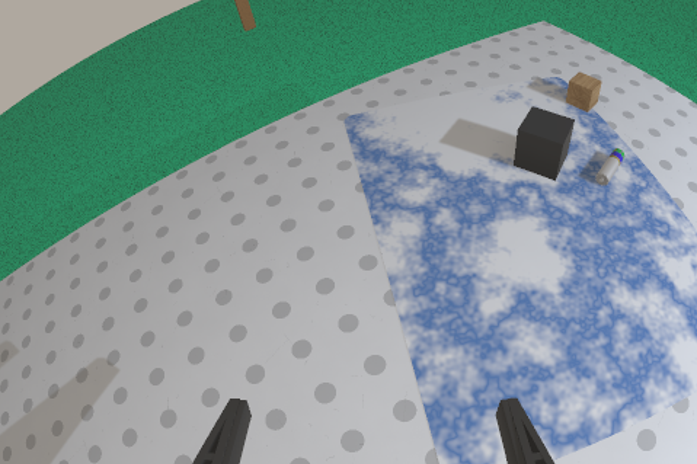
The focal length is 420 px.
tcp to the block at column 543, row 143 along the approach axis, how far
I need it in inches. Approx. 10 inches.
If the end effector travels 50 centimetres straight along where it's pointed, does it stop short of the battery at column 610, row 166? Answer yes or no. No
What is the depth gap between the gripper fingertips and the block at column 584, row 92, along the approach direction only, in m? It's 0.37 metres.
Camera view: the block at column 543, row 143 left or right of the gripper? Right, that's it.
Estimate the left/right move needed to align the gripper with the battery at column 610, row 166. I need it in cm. My estimate is 23 centimetres to the right.
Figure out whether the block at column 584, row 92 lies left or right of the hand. The block at column 584, row 92? right.
